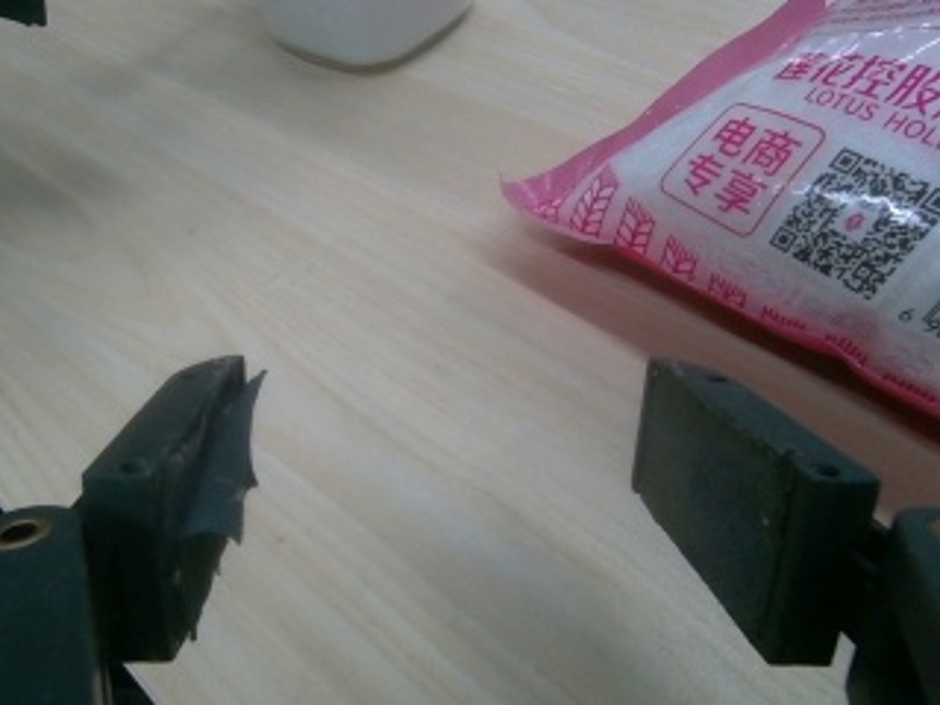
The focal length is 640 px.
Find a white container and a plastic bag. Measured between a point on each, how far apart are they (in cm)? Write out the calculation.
White container: at (348, 33), depth ≈ 23.0 cm
Plastic bag: at (803, 183), depth ≈ 12.3 cm
Offset across the image ≈ 12.5 cm
Depth offset = 23.0 - 12.3 = 10.7 cm
Straight-line distance = sqrt(offset across the image^2 + depth offset^2) = sqrt(12.5^2 + 10.7^2) = 16.5 cm
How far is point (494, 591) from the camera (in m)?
0.129
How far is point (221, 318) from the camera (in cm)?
18.1
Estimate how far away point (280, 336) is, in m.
0.175
